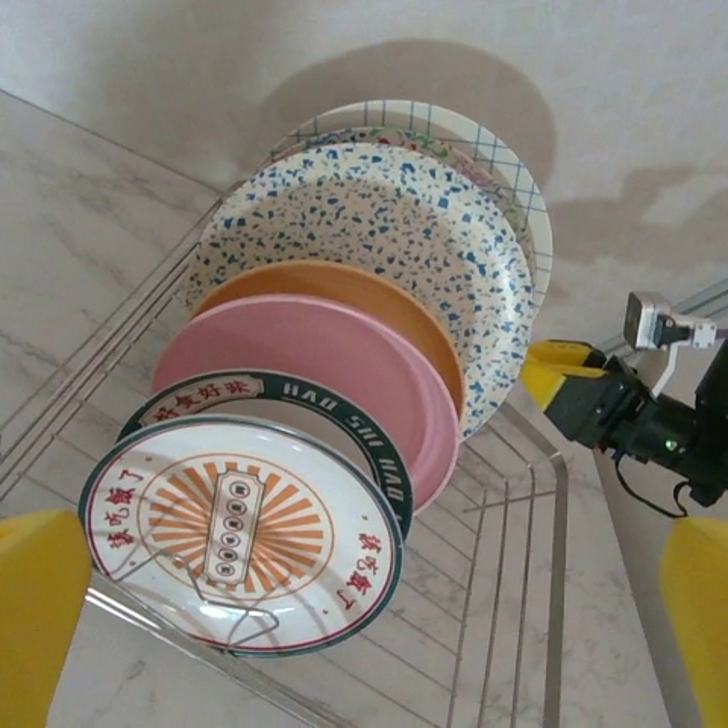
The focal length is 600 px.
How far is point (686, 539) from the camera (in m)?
0.09
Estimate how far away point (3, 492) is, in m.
0.35
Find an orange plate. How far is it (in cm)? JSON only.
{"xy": [334, 281], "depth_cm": 34.9}
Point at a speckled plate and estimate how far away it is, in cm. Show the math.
Pixel: (378, 208)
Endpoints: (230, 195), (529, 335)
Span in pixels = √((529 - 230)² + (335 - 195)²) = 330 px
Real span ≈ 23.8 cm
Depth = focal length · real span / span in pixels = 600 · 23.8 / 330 = 43.3 cm
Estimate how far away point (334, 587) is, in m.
0.36
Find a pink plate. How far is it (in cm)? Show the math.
Pixel: (307, 337)
Endpoints: (189, 322), (457, 442)
Span in pixels = √((457 - 189)² + (442 - 322)²) = 294 px
Real span ≈ 18.0 cm
Depth = focal length · real span / span in pixels = 600 · 18.0 / 294 = 36.7 cm
